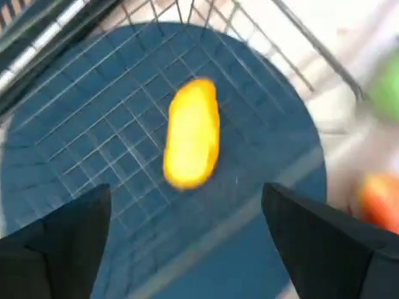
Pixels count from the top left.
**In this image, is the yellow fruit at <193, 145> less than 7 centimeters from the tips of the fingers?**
nope

